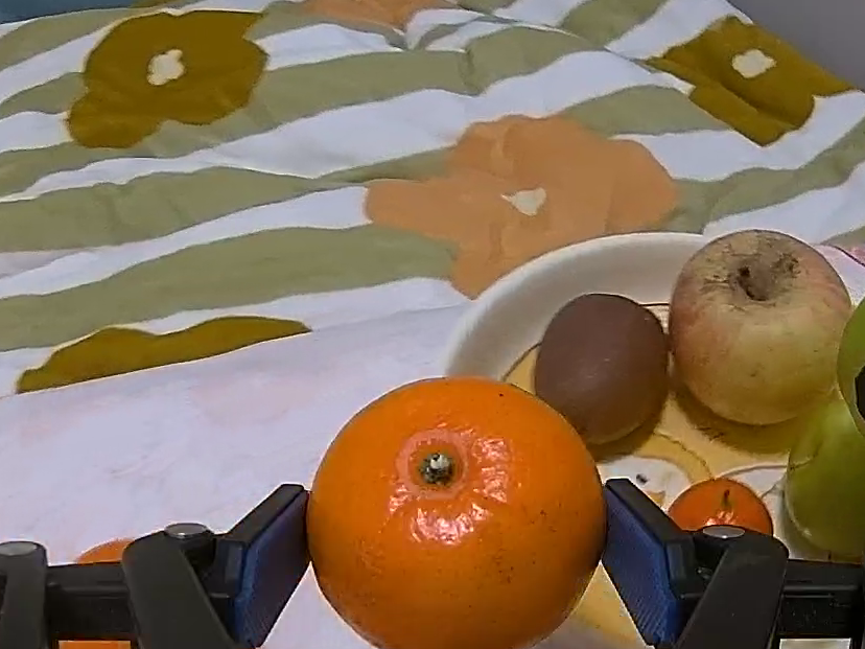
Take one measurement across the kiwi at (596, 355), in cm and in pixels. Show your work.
Actual size ≈ 5.6 cm
Edge pixels: (556, 314), (657, 419)
Size in the image = sqrt((657 - 556)^2 + (419 - 314)^2) = 146 px
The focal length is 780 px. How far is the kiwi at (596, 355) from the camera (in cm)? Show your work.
Distance from the camera = focal length * actual size / size in the image = 780 * 5.6 / 146 = 29.9 cm
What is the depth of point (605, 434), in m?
0.279
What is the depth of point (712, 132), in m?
0.764
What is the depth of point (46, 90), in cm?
86.6
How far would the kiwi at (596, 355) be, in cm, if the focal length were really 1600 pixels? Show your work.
Distance from the camera = focal length * actual size / size in the image = 1600 * 5.6 / 146 = 61.4 cm
